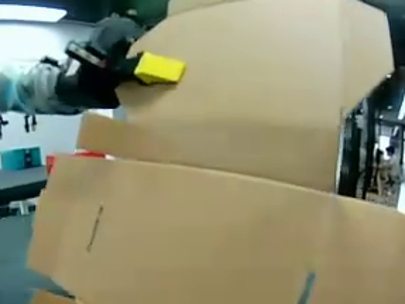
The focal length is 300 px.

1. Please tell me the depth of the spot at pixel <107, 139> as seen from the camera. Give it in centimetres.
27.1 cm
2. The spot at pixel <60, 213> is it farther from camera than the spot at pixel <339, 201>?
yep
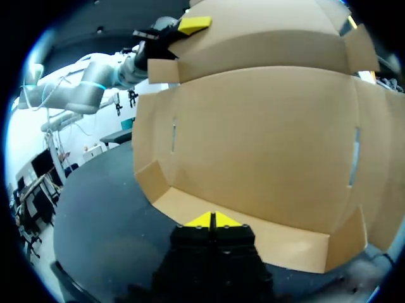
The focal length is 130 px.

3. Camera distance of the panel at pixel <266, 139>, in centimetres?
9.7 cm
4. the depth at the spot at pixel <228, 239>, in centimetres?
7.1 cm
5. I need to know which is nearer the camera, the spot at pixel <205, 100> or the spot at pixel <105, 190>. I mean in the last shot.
the spot at pixel <205, 100>
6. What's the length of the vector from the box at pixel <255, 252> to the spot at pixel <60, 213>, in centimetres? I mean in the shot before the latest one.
20.5 cm
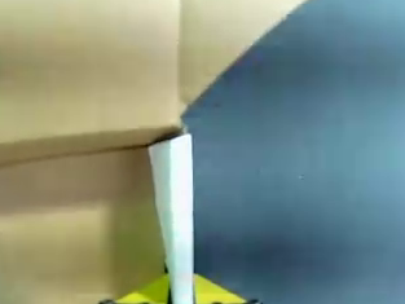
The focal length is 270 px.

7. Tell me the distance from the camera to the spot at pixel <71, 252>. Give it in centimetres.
8.9 cm
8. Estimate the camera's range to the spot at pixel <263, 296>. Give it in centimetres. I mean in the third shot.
12.4 cm
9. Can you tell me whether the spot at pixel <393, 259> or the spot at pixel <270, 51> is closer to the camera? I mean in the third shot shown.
the spot at pixel <270, 51>
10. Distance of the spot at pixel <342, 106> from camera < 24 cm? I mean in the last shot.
yep
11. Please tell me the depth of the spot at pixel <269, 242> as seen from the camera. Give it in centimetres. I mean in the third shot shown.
12.4 cm
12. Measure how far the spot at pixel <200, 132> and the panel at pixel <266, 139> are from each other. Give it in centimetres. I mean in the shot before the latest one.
6.6 cm
